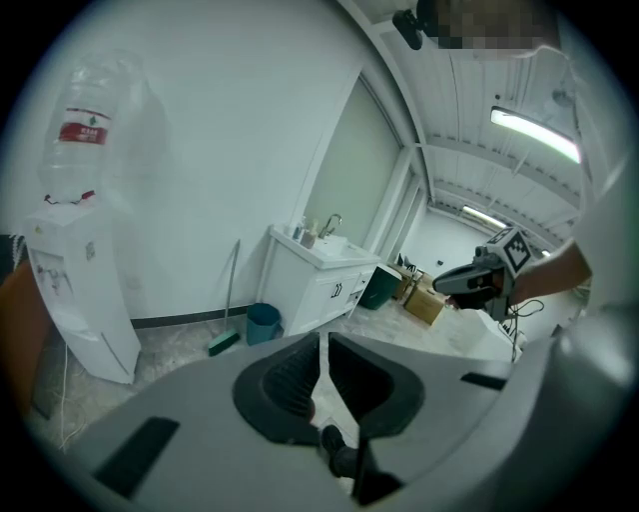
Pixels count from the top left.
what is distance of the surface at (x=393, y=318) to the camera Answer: The camera's distance to the surface at (x=393, y=318) comes out to 2114 millimeters.
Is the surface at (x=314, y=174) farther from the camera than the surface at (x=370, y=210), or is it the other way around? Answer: Between the surface at (x=314, y=174) and the surface at (x=370, y=210), the more distant from the lens is the surface at (x=370, y=210).
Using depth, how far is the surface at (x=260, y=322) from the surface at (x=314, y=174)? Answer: Taking depth into account, the surface at (x=260, y=322) and the surface at (x=314, y=174) are 1241 millimeters apart.
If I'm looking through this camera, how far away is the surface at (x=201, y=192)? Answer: From the viewpoint of this photo, the surface at (x=201, y=192) is 657 millimeters away.
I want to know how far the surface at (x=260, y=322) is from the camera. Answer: From where the picture was taken, the surface at (x=260, y=322) is about 1065 millimeters away.
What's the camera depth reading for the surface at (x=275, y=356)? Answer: Measured from the camera, the surface at (x=275, y=356) is 70 millimeters away.
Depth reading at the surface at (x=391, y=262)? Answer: The photo places the surface at (x=391, y=262) at a depth of 3891 millimeters.
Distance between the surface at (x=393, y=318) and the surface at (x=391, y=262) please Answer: The actual distance between the surface at (x=393, y=318) and the surface at (x=391, y=262) is close to 2098 millimeters.
